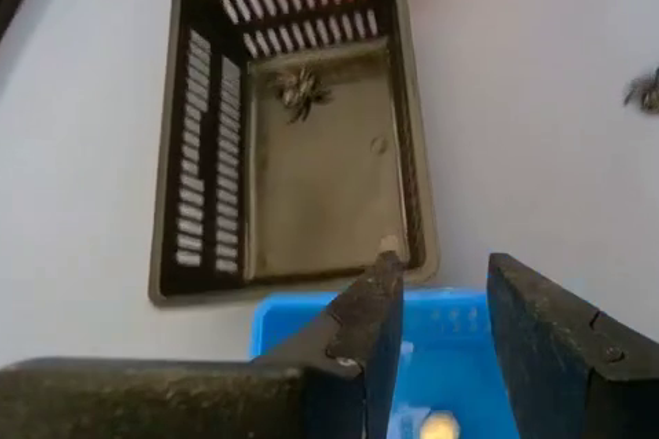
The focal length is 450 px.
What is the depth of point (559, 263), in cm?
20.3
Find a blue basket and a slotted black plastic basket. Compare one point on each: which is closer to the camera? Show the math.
Blue basket: at (449, 380), depth ≈ 19.5 cm
Slotted black plastic basket: at (314, 14), depth ≈ 23.1 cm
Compare the depths: 19.5 < 23.1
Closer: blue basket
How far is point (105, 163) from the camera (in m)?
0.260
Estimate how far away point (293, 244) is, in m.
0.224
